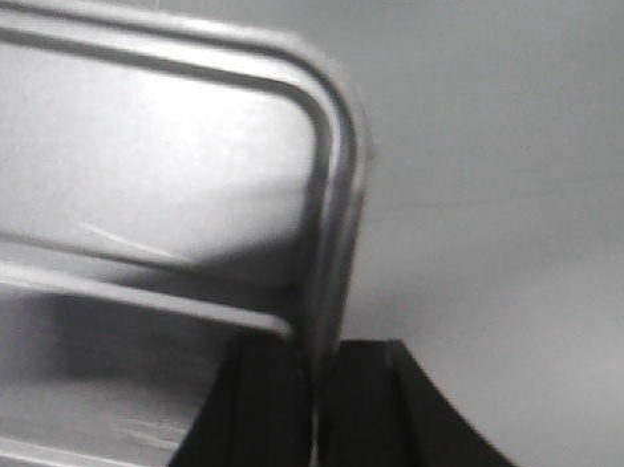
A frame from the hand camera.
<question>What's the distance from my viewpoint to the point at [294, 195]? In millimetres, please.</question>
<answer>123 millimetres</answer>
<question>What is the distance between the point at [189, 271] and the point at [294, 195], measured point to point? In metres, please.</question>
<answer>0.026 metres</answer>
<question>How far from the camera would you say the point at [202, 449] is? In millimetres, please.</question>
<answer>86 millimetres</answer>
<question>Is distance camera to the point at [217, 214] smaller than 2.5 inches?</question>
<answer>No</answer>
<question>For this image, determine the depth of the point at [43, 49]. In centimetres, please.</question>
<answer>11.9 centimetres</answer>
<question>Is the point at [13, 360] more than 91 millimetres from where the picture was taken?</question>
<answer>Yes</answer>
